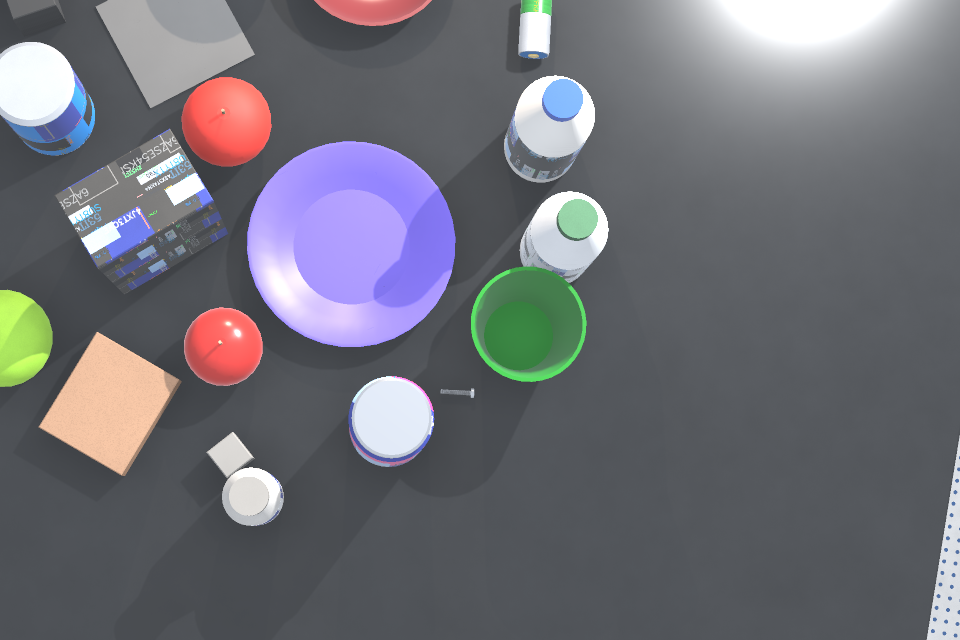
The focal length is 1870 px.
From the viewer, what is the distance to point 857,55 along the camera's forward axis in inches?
62.88

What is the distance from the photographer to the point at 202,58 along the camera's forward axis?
1.558 metres

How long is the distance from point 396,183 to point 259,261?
130mm

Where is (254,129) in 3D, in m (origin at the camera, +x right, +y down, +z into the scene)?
(-0.181, -0.153, 1.499)

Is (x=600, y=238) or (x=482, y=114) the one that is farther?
(x=482, y=114)

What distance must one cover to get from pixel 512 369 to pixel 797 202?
281mm

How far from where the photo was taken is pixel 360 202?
1.552 metres

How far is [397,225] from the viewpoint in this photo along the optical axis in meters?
1.551

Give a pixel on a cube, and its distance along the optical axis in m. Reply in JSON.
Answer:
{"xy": [230, 455], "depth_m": 1.500}

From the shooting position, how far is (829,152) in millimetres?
1586

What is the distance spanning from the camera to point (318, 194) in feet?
5.080

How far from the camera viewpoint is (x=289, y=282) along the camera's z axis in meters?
1.535

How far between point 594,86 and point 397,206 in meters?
0.197

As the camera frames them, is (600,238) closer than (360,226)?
Yes

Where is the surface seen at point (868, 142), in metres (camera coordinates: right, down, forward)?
(0.330, -0.151, 1.589)

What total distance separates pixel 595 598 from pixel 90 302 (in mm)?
480

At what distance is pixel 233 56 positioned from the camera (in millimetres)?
1560

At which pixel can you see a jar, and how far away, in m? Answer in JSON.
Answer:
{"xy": [390, 421], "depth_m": 1.391}
